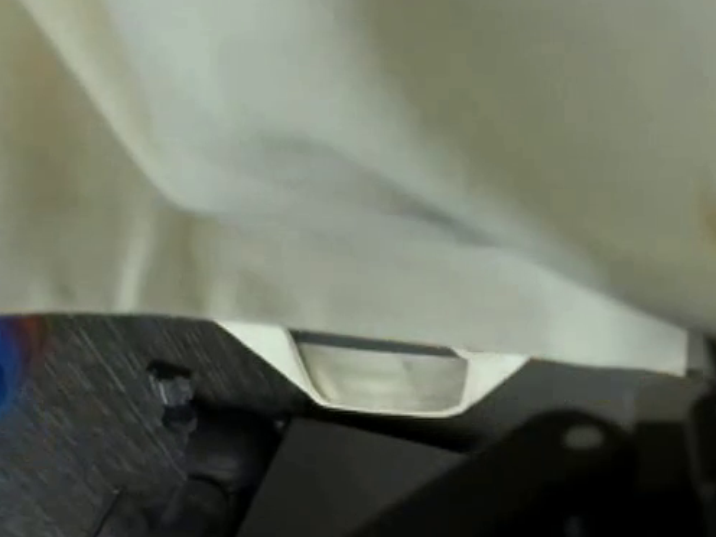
### Depth estimate for pixel (78, 474), please. Measure in m.
Pixel (78, 474) sits about 3.45 meters away.

### camera to pixel (97, 475) distance pls
Measure in m.
About 3.43 meters from the camera.

### Say which is more distant from the camera: pixel (117, 399) or pixel (192, 526).
It's pixel (117, 399).

### If I'm looking through this camera, how far away is pixel (163, 501)? Measure in m.
Maybe 3.37 meters.

